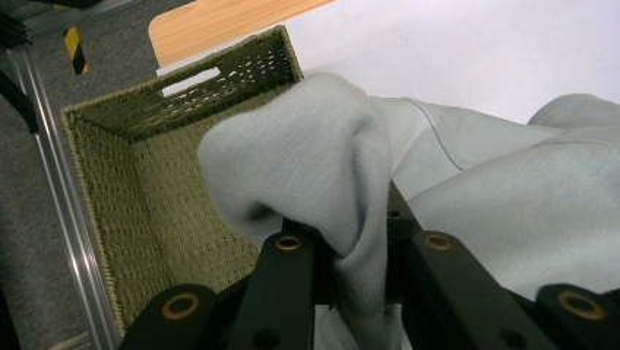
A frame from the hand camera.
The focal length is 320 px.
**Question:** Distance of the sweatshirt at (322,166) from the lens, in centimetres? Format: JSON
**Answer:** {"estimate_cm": 7.9}

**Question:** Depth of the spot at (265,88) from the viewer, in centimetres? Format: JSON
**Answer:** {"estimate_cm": 43.2}

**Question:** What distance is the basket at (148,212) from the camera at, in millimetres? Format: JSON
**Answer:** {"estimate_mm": 424}

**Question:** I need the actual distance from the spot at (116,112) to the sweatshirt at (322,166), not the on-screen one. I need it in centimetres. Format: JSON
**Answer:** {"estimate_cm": 38.1}

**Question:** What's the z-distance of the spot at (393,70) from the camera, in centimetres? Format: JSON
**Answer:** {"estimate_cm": 44.3}

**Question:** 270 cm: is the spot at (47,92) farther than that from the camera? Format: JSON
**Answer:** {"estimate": false}

